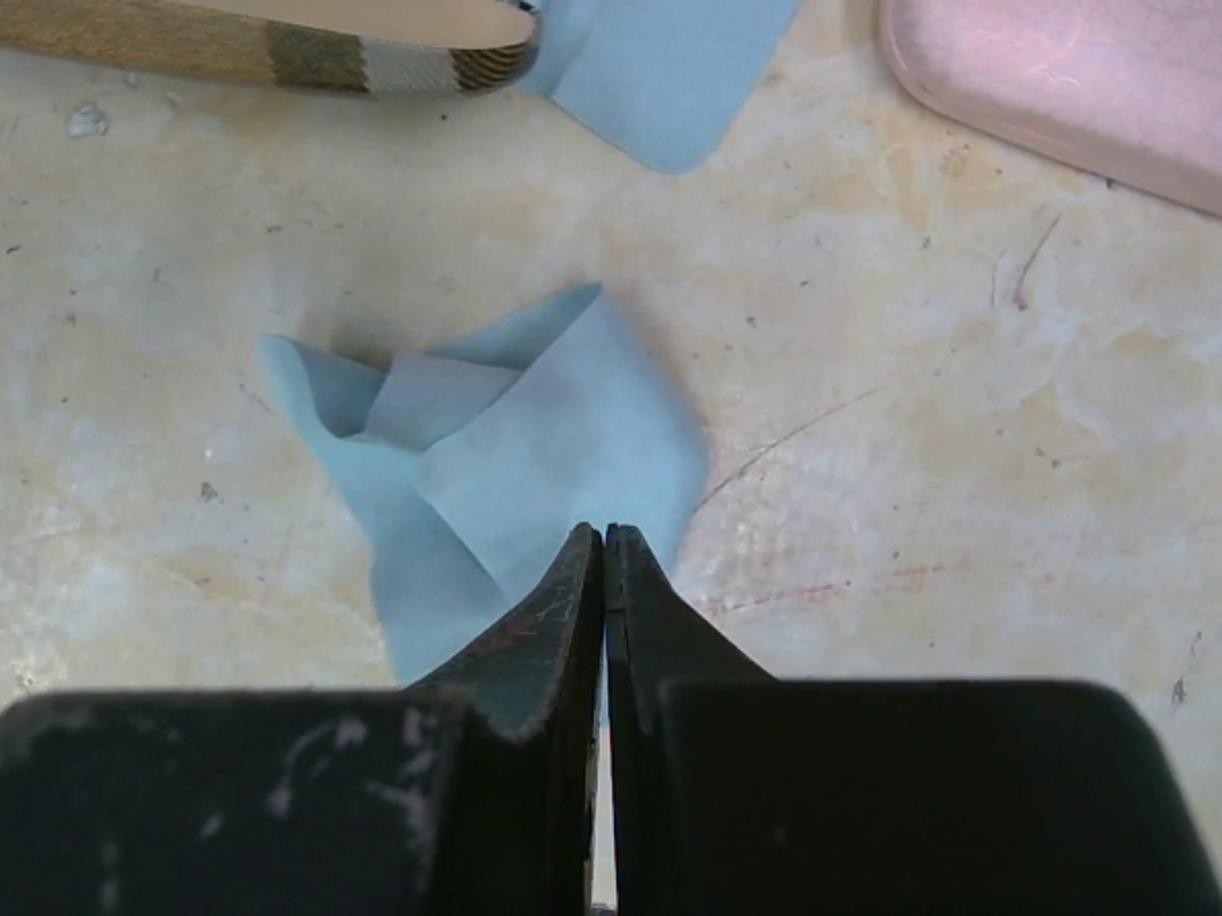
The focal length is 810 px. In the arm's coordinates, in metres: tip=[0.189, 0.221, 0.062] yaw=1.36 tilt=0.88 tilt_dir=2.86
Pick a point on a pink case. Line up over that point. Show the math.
Pink case: at (1116, 52)
Spot straight below the gripper: (597, 517)
Offset right in the image ≈ 0.112 m
Offset up in the image ≈ 0.104 m
Image right, in the arm's axes = (cos(yaw), sin(yaw)) = (cos(1.36), sin(1.36)) = (0.209, 0.978)
Image up, in the arm's axes = (-sin(yaw), cos(yaw)) = (-0.978, 0.209)
Move = offset right · image right + offset up · image up = 0.112 · (0.209, 0.978) + 0.104 · (-0.978, 0.209) = (-0.078, 0.131) m
Goal = tip + move = (0.189, 0.221) + (-0.078, 0.131) = (0.111, 0.352) m
Length of the move = √((-0.078)² + 0.131²) = 0.152 m
Lined up already (within 0.02 m)? 0.152 ≥ 0.02, so no
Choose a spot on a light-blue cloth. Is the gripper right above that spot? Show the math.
Light-blue cloth: at (541, 424)
Spot straight below the gripper: (597, 517)
Offset right in the image ≈ -0.014 m
Offset up in the image ≈ 0.021 m
Image right, in the arm's axes = (cos(yaw), sin(yaw)) = (cos(1.36), sin(1.36)) = (0.209, 0.978)
Image up, in the arm's axes = (-sin(yaw), cos(yaw)) = (-0.978, 0.209)
Move = offset right · image right + offset up · image up = -0.014 · (0.209, 0.978) + 0.021 · (-0.978, 0.209) = (-0.023, -0.009) m
Goal = tip + move = (0.189, 0.221) + (-0.023, -0.009) = (0.166, 0.212) m
Length of the move = √((-0.023)² + (-0.009)²) = 0.025 m
Lined up (within 0.02 m)? 0.025 ≥ 0.02, so no
